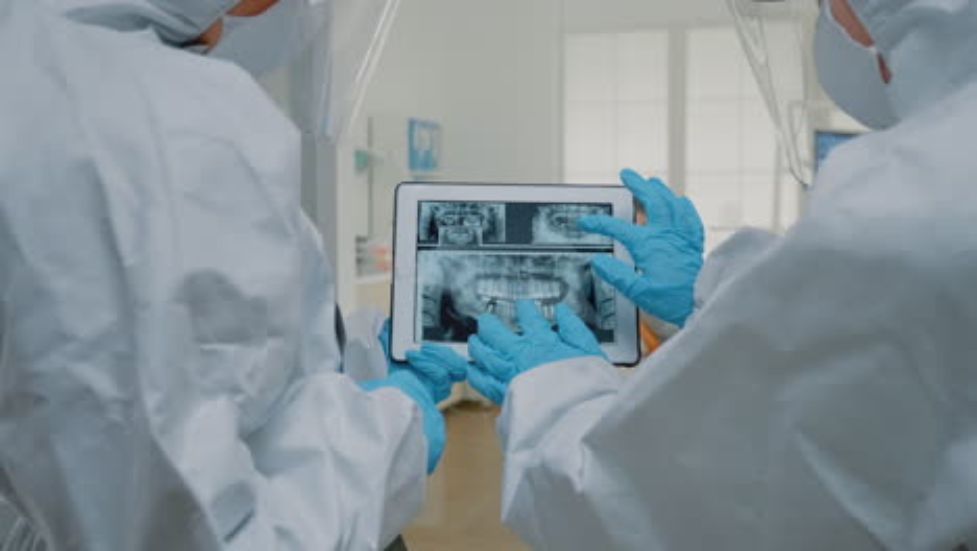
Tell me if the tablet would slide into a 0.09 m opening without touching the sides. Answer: No
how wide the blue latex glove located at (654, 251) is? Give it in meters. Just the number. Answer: 0.11
